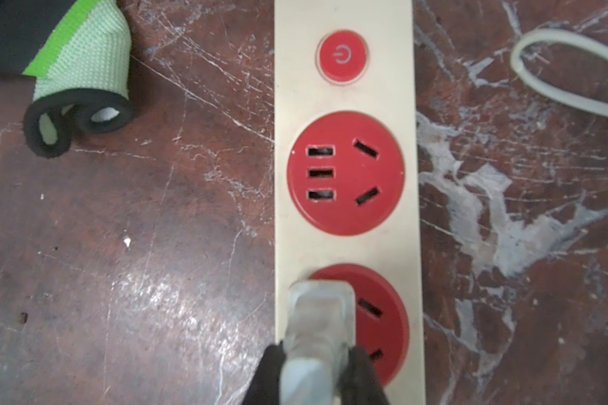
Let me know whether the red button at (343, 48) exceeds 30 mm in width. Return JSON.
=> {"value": false}
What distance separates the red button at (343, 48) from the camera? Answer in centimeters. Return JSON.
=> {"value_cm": 11.8}
